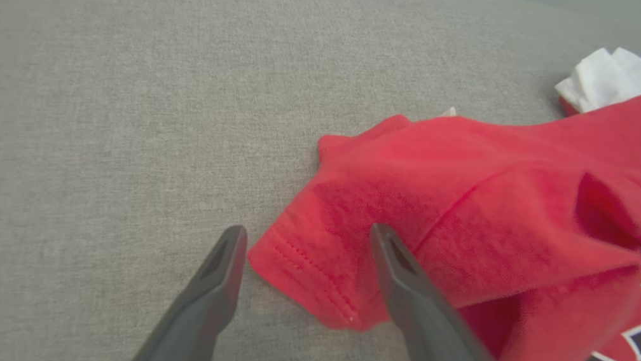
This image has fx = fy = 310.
The 3D distance between the surface at 271,39 and the surface at 351,298 comes to 17.2 centimetres.
The 3D distance between the surface at 121,193 and the surface at 280,320 comes to 9.2 centimetres.
The range from the camera to the surface at 125,249 is 12.8 centimetres.
Looking at the surface at 271,39 and the surface at 351,298, the one further back is the surface at 271,39.
The distance from the camera to the surface at 121,193 is 13.9 centimetres.
The surface at 310,123 has a depth from the camera of 18.0 centimetres.
Between the surface at 310,123 and the surface at 15,274, the distance is 15.1 centimetres.
